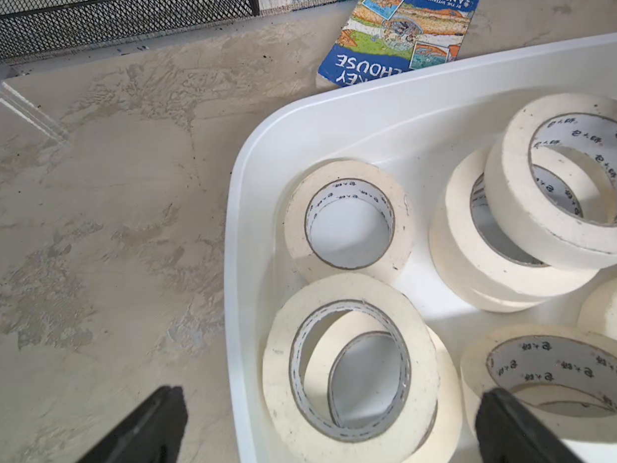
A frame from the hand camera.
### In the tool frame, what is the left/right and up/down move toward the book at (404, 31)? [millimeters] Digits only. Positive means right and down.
74, -92

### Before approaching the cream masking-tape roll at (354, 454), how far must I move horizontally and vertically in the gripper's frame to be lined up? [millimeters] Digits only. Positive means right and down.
9, 120

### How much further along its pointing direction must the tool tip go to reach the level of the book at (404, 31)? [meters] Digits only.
0.367

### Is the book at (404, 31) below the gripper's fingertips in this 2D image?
no

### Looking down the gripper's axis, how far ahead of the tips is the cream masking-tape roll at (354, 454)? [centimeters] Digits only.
5.5

